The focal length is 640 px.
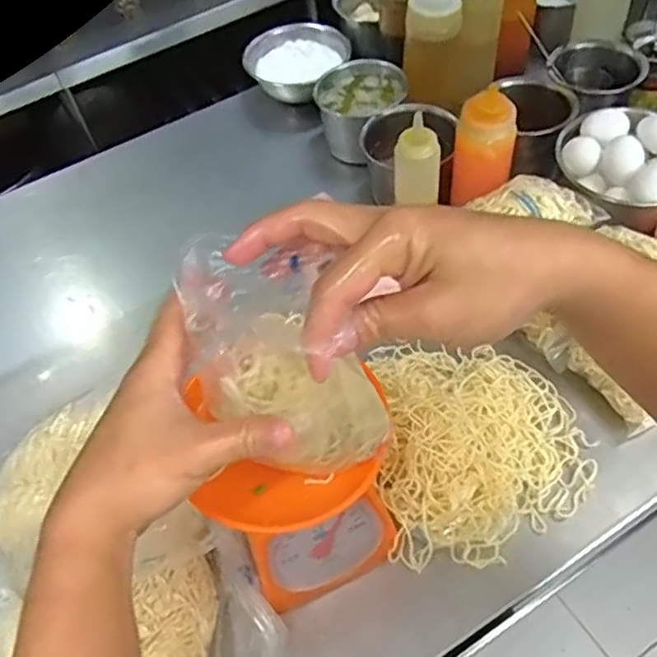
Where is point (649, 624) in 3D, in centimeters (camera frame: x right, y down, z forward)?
(64.5, 59.5, 128.0)

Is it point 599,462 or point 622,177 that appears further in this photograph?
point 622,177

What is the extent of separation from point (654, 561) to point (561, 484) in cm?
95.7

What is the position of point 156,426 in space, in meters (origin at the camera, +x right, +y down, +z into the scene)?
(-0.091, 0.052, 0.336)

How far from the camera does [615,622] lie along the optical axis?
4.254 feet

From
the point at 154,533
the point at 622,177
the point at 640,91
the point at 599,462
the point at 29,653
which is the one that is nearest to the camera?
the point at 29,653

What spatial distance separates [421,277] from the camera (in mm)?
290

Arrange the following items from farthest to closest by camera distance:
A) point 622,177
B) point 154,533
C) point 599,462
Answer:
point 622,177
point 599,462
point 154,533

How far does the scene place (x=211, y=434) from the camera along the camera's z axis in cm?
33.1

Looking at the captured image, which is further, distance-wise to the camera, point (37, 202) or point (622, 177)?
point (37, 202)

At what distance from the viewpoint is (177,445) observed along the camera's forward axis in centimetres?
32.9

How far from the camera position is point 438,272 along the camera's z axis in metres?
0.28

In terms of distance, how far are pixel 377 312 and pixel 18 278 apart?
26.66 inches

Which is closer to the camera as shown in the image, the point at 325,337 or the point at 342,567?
the point at 325,337

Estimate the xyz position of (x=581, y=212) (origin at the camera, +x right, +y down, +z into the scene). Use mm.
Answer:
(264, -121, 663)

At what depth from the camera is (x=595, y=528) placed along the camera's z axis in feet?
1.88

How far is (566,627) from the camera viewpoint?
128.3cm

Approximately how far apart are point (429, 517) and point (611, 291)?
0.31 meters

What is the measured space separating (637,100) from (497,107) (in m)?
0.29

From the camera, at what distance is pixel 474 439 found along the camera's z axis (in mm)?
542

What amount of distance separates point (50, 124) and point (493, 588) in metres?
1.73

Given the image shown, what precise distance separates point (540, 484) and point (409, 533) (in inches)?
5.04

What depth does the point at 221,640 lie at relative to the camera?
53.1 cm
